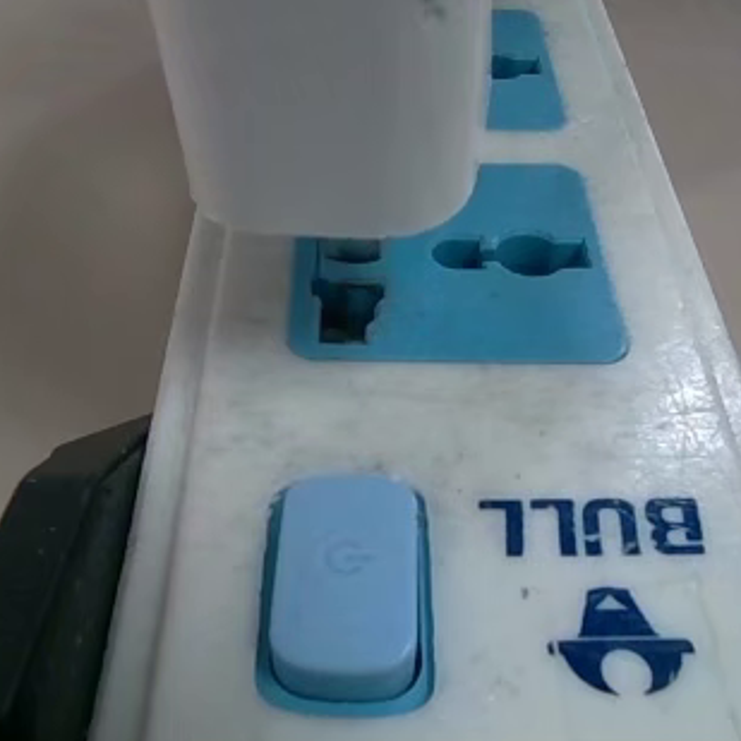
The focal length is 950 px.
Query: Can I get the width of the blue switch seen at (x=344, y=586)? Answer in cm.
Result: Approximately 1.3 centimeters.
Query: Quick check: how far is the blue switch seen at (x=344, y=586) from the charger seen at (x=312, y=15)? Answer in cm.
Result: Close to 4.1 centimeters.
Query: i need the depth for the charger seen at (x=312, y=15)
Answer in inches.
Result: Its depth is about 2.6 inches.
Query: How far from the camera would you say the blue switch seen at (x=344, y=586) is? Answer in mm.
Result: Looks like 72 millimeters.
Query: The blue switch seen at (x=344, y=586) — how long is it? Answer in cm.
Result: Looks like 1.9 centimeters.
